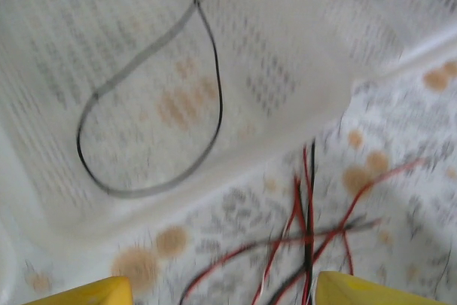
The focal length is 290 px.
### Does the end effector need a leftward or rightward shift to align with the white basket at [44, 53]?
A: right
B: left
B

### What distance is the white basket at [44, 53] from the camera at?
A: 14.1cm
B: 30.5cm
B

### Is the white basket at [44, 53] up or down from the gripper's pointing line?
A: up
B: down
A

